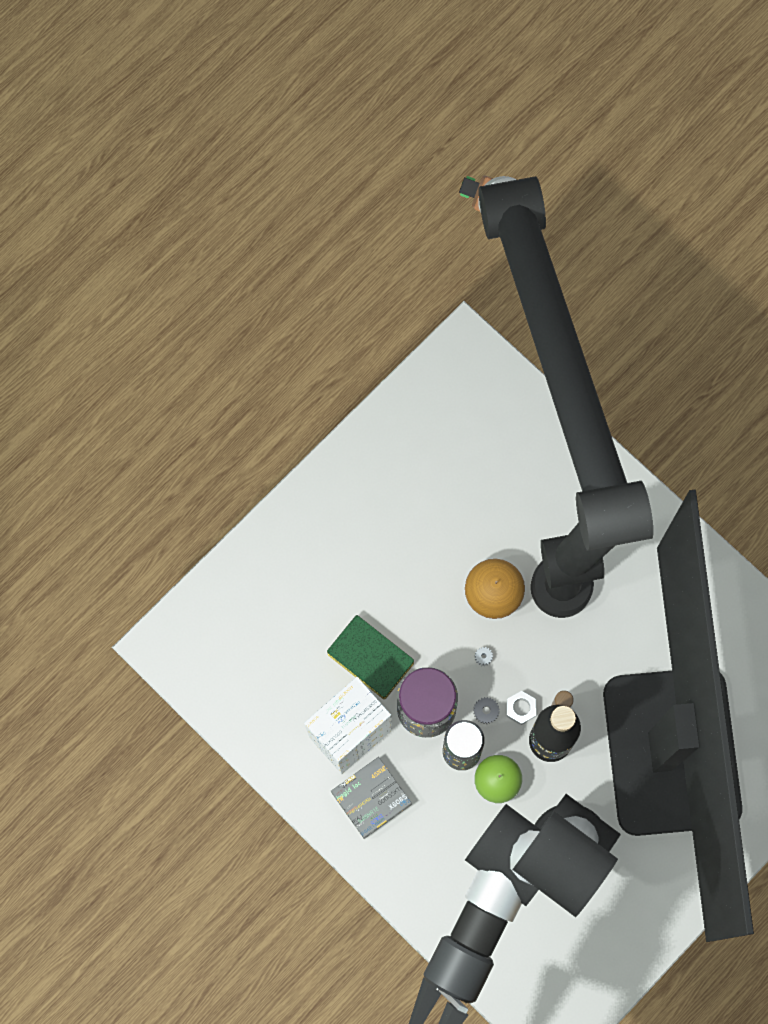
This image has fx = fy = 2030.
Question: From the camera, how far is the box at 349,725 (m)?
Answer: About 2.63m.

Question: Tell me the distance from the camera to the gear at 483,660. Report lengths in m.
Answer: About 2.79m.

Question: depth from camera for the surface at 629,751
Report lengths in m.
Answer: About 2.77m.

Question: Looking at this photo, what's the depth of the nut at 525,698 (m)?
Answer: About 2.78m.

